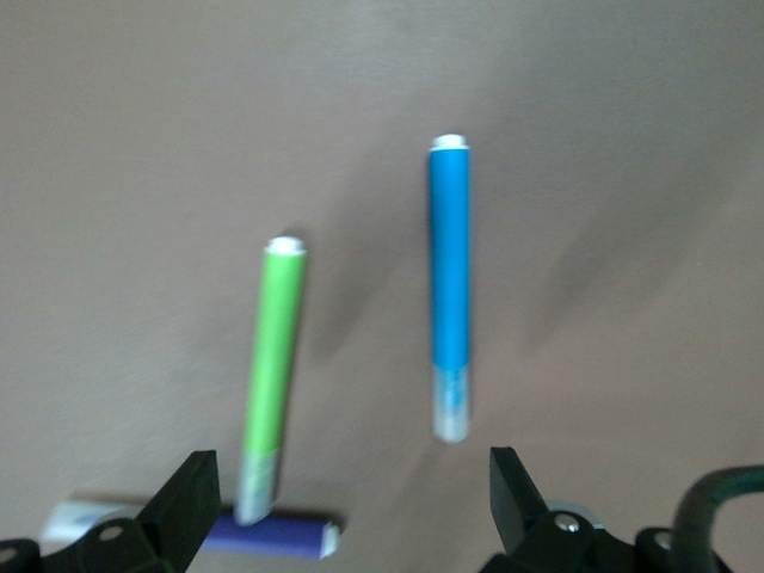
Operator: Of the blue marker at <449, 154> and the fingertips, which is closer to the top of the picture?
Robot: The blue marker at <449, 154> is closer to the top edge than the fingertips.
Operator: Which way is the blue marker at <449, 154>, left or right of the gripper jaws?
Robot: The answer is right.
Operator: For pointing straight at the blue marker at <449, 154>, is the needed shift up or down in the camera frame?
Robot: Head up to aim at the blue marker at <449, 154>.
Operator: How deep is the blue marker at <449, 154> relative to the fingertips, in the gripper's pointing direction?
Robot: About 3.0 cm along the axis.
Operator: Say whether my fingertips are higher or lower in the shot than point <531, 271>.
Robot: In the shot, the fingertips appear lower than point <531, 271>.
